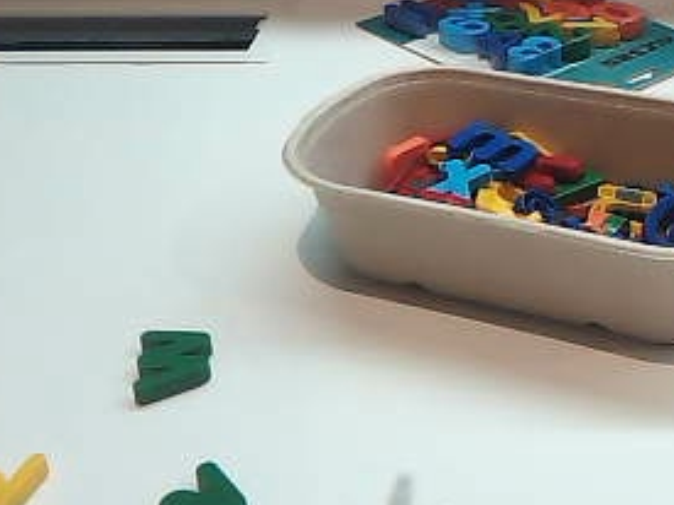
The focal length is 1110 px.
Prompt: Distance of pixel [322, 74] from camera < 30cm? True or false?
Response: False

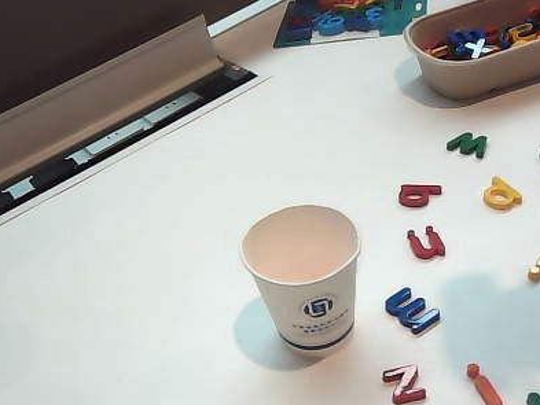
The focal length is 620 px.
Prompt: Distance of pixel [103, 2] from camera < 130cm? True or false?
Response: True

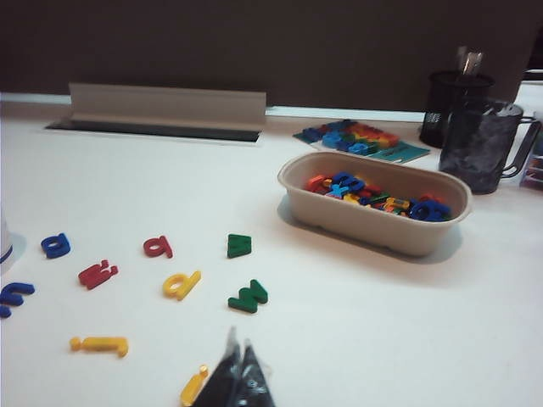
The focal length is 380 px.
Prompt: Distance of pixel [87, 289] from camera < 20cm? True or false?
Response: False

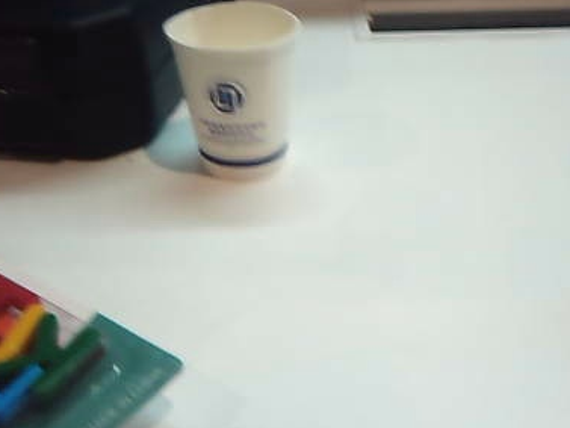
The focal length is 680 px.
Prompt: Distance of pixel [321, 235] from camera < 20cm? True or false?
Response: False

